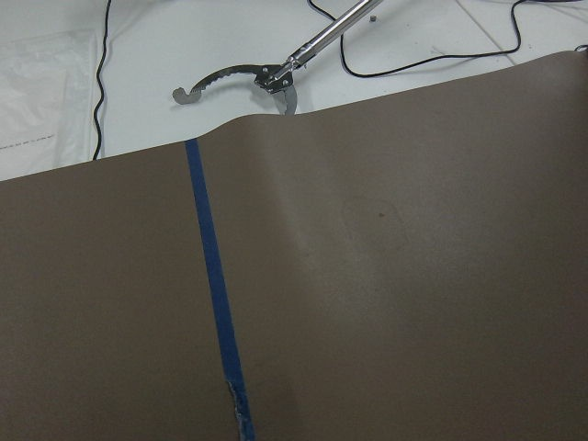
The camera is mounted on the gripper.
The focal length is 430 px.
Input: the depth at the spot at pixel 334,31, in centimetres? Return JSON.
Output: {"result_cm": 54.2}
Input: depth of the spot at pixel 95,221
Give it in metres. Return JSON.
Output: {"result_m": 0.311}
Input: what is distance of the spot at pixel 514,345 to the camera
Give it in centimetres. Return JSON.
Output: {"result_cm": 24.8}
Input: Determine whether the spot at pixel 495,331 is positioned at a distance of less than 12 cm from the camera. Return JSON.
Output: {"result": false}
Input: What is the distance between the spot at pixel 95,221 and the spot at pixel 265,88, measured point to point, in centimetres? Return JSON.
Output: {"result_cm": 29.4}
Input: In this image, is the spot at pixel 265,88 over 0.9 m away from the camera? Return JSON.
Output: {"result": false}
